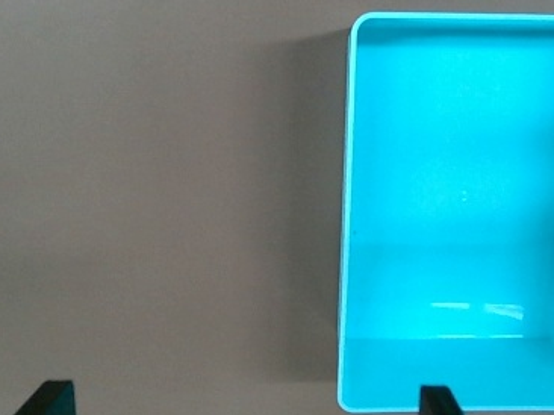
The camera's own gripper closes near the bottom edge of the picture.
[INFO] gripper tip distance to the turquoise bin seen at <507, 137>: 42.8cm
